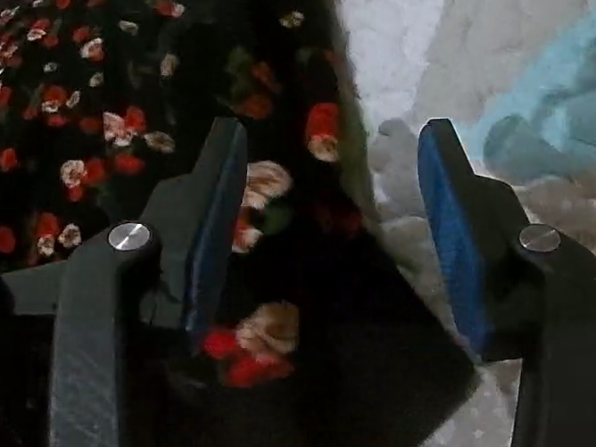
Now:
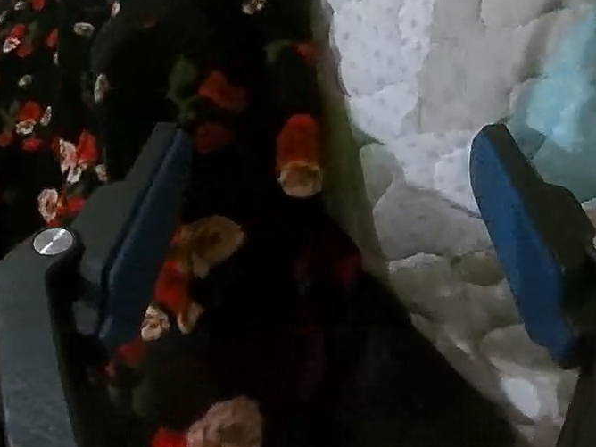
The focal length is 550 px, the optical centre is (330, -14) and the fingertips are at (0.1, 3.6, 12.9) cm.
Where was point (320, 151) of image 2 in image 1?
[339, 132]
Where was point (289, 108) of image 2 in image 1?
[317, 97]
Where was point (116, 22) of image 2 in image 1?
[182, 17]
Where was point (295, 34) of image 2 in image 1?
[322, 44]
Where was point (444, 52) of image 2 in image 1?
[436, 70]
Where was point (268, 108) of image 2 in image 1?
[298, 96]
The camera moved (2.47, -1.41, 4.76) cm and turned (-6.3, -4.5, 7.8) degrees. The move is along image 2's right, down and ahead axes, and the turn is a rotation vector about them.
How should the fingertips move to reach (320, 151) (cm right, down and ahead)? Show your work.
Match in image 1: (339, 132)
Lens distortion: small
With the camera's turn undone = (339, 132) rotated by (6.3, 4.5, -7.8) degrees = (397, 64)
Disparity in y = 64 − 151 = -87 px
Pixels from centre = 64 − (-14) = 78 px
Depth = (focal length × move down − pixels from centre × move ahead) ÷ disparity = (550 × (-1.41) − 78 × 4.76) ÷ (-87) = (-775.5 − 371.28) ÷ (-87) = -1146.78 ÷ (-87) = 13.2 cm
Right of the camera = (x − centre x) × depth ÷ focal length = (320 − 330) × 13.2 ÷ 550 = -0.2 cm
Down from the camera = (y − centre y) × depth ÷ focal length = (151 − (-14)) × 13.2 ÷ 550 = 4.0 cm
From the fingertips = (right, down, depth) − fingertips = (-0.2, 4.0, 13.2) − (0.1, 3.6, 12.9) = (-0.3, 0.4, 0.3) cm
Would the fingertips close on that exact spot? yes
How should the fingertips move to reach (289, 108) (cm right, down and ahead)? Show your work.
Match in image 1: (317, 97)
Lens distortion: small
With the camera's turn undone = (317, 97) rotated by (6.3, 4.5, -7.8) degrees = (371, 33)
Disparity in x = 371 − 289 = 82 px
Pixels from centre = 371 − 330 = 41 px
Depth = (focal length × move right − pixels from centre × move ahead) ÷ disparity = (550 × 2.47 − 41 × 4.76) ÷ 82 = (1358.5 − 195.16) ÷ 82 = 1163.34 ÷ 82 = 14.2 cm
Right of the camera = (x − centre x) × depth ÷ focal length = (289 − 330) × 14.2 ÷ 550 = -1.1 cm
Down from the camera = (y − centre y) × depth ÷ focal length = (108 − (-14)) × 14.2 ÷ 550 = 3.1 cm
From the fingertips = (right, down, depth) − fingertips = (-1.1, 3.1, 14.2) − (0.1, 3.6, 12.9) = (-1.2, -0.5, 1.3) cm
Would the fingertips close on that exact spot? maybe
